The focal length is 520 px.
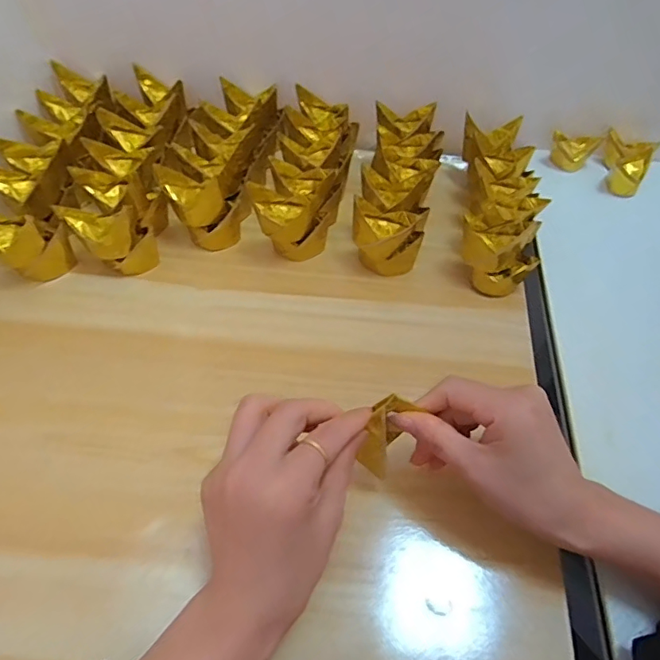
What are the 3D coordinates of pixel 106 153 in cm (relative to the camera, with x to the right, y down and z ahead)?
(-19.4, -15.5, 46.8)

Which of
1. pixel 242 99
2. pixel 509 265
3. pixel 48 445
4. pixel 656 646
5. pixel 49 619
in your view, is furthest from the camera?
pixel 242 99

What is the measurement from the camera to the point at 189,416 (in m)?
0.379

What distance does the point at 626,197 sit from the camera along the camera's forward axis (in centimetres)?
50.1

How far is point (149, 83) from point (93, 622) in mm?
459

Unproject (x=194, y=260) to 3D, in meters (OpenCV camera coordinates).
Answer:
(-0.117, -0.061, 0.459)

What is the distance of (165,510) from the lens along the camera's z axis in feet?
1.119

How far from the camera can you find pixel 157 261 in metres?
0.447

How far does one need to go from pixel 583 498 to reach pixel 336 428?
0.140 metres

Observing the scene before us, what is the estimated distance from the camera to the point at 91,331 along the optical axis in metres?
0.415

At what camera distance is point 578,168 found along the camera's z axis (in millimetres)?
522

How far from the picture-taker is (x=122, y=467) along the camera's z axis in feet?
1.170

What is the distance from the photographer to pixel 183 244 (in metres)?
0.469

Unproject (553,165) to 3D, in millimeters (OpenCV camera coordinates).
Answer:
(234, -172, 529)

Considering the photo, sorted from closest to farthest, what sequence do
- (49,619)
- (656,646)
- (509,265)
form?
(656,646) → (49,619) → (509,265)

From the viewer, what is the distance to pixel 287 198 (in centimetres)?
43.7

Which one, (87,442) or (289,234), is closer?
(87,442)

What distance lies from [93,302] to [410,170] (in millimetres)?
288

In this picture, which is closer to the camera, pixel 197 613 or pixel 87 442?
pixel 197 613

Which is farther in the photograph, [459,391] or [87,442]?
[87,442]

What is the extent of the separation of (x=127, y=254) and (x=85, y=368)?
0.098 metres

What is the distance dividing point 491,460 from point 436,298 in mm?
190

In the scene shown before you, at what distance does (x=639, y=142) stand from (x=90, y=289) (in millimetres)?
550
